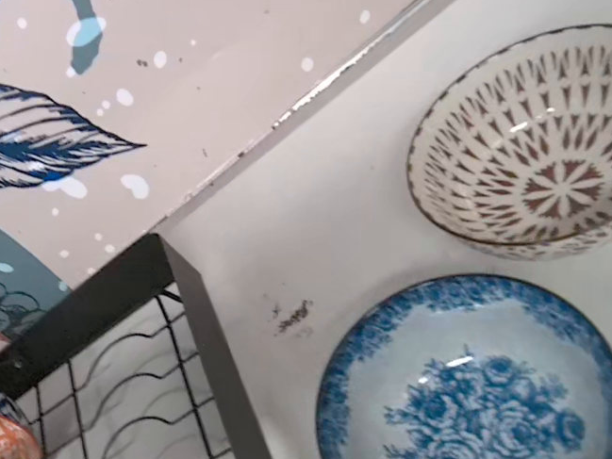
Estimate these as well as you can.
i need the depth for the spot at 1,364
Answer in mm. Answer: 440 mm
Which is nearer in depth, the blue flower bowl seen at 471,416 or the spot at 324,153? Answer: The blue flower bowl seen at 471,416
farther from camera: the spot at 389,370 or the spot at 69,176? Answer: The spot at 69,176
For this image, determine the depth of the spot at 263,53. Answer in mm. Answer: 530 mm
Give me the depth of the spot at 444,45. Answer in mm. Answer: 493 mm
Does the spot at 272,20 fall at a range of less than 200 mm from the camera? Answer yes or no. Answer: No
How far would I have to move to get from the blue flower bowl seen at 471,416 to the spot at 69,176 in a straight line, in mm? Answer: 350 mm
